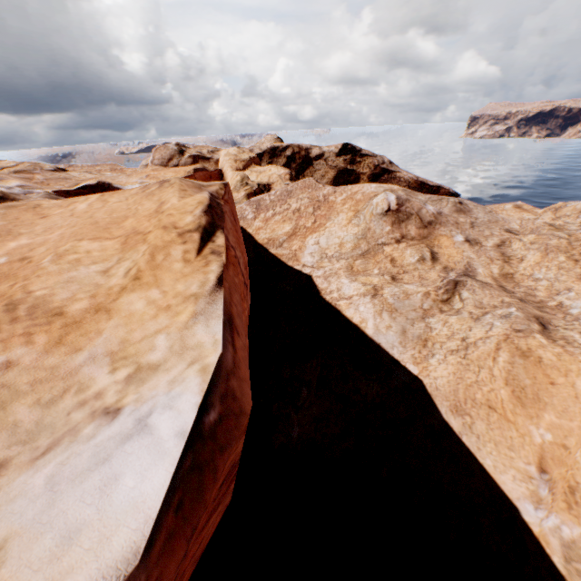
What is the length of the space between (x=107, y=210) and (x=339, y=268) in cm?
1467

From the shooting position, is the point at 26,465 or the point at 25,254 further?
the point at 25,254

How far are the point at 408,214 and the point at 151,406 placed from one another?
19808mm

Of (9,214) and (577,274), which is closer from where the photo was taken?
(9,214)

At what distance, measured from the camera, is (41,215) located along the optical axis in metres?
7.25

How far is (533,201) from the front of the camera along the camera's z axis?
46.9 meters

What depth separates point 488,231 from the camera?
1892cm

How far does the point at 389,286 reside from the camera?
53.9ft

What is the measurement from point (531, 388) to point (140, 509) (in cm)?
1270

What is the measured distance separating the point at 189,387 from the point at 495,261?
18789 millimetres

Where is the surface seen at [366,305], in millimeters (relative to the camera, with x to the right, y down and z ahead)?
(4051, 800, 15523)

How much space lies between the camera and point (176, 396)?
302 cm

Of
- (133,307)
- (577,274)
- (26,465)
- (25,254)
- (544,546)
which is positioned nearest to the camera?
(26,465)

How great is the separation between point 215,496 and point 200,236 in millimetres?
4302

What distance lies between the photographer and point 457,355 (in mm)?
12016

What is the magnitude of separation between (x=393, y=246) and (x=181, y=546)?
18912 mm

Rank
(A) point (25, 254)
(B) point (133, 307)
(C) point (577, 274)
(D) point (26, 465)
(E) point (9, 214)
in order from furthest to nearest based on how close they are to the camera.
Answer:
(C) point (577, 274), (E) point (9, 214), (A) point (25, 254), (B) point (133, 307), (D) point (26, 465)

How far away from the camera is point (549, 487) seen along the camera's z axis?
8.70m

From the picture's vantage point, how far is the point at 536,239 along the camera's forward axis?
54.8 ft

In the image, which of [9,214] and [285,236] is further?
[285,236]

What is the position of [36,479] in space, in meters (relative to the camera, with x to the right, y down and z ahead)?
(-2.22, 1.66, 2.54)

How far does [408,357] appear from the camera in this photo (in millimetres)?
13000

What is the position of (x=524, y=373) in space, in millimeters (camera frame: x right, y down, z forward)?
(8512, 3025, 10578)
